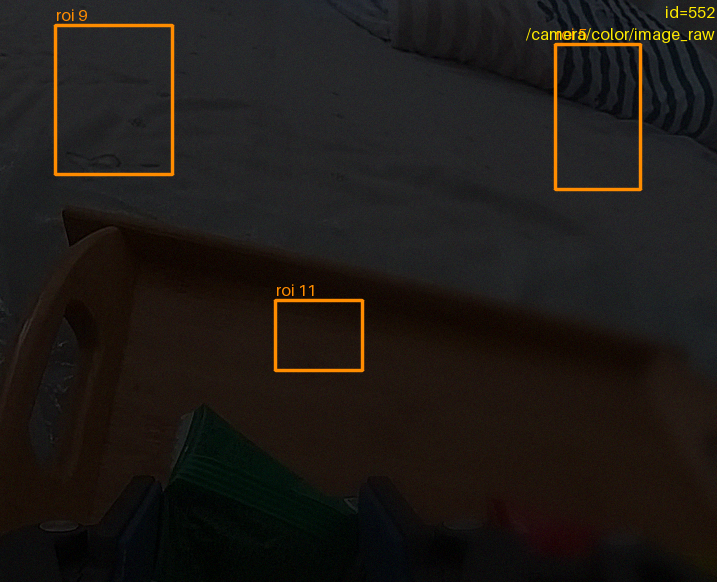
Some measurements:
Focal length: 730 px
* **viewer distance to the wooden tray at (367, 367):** 335 millimetres.
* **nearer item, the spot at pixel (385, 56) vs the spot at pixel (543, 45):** The spot at pixel (385, 56).
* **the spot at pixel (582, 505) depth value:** 305 millimetres.
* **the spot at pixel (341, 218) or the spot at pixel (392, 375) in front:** The spot at pixel (392, 375).
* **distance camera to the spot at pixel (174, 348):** 302 millimetres.
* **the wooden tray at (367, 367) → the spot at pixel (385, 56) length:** 767 millimetres.
